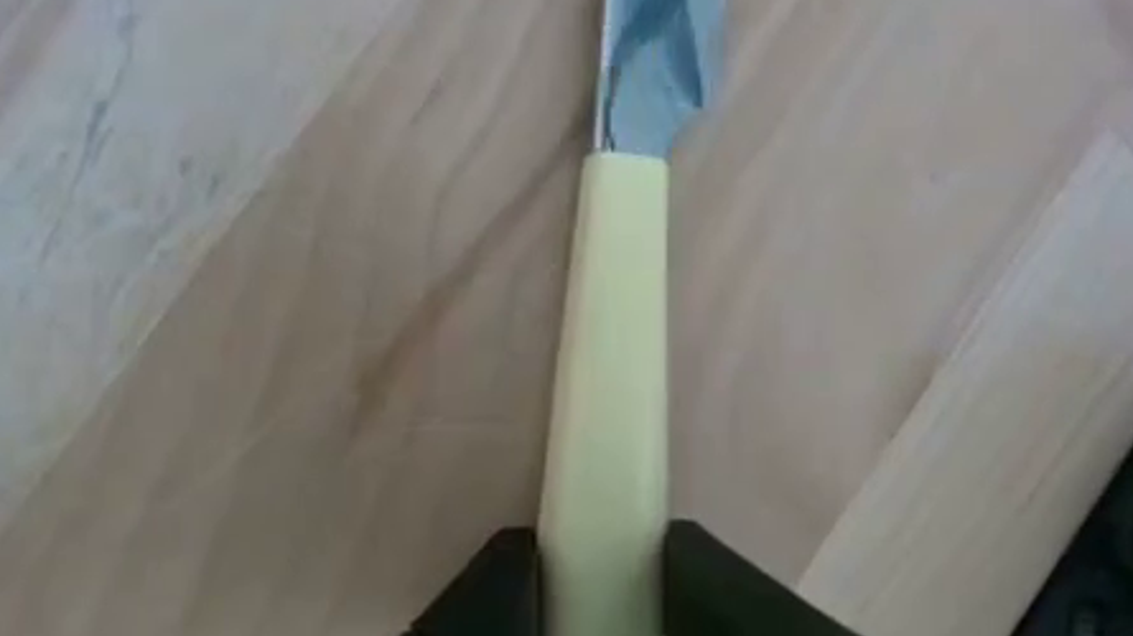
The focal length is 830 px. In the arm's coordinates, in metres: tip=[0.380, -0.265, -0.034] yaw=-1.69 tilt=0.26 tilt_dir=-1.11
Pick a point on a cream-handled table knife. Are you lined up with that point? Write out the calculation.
Cream-handled table knife: at (602, 520)
Going straight down, the gripper lands at: (592, 554)
Offset right in the image ≈ -0.001 m
Offset up in the image ≈ 0.007 m
Image right, in the arm's axes = (cos(yaw), sin(yaw)) = (cos(-1.69), sin(-1.69)) = (-0.119, -0.993)
Image up, in the arm's axes = (-sin(yaw), cos(yaw)) = (0.993, -0.119)
Move = offset right · image right + offset up · image up = -0.001 · (-0.119, -0.993) + 0.007 · (0.993, -0.119) = (0.007, 0.000) m
New position = tip + move = (0.380, -0.265) + (0.007, 0.000) = (0.387, -0.265) m
Distance to move = √(0.007² + 0.000²) = 0.007 m
Lined up (within 0.02 m)? 0.007 < 0.02, so yes
